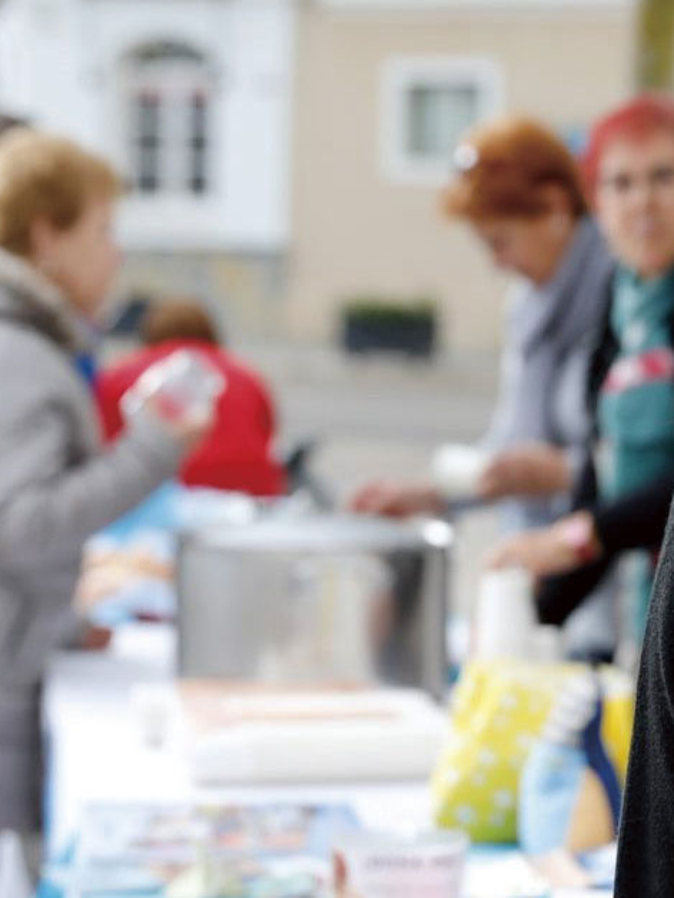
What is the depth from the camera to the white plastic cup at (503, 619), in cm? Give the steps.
Edges: (503, 568), (503, 659)
Real span across the line of sight ≈ 12.8 cm
Span in the image = 659 − 568 = 91 px
Focal length ≈ 1940 px
Distance from the camera = focal length × real span ÷ span in the image = 1940 × 12.8 ÷ 91 = 272.9 cm
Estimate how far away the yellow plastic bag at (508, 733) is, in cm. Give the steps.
Edges: (439, 757), (627, 756)
Real span across the line of sight ≈ 21.7 cm
Span in the image = √((627 − 439)² + (757 − 756)²) = 188 px
Distance from the camera = focal length × real span ÷ span in the image = 1940 × 21.7 ÷ 188 = 223.9 cm
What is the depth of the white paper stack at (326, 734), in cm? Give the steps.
Edges: (173, 734), (445, 739)
Real span across the line of sight ≈ 35.8 cm
Span in the image = √((445 − 173)² + (739 − 734)²) = 272 px
Distance from the camera = focal length × real span ÷ span in the image = 1940 × 35.8 ÷ 272 = 255.3 cm
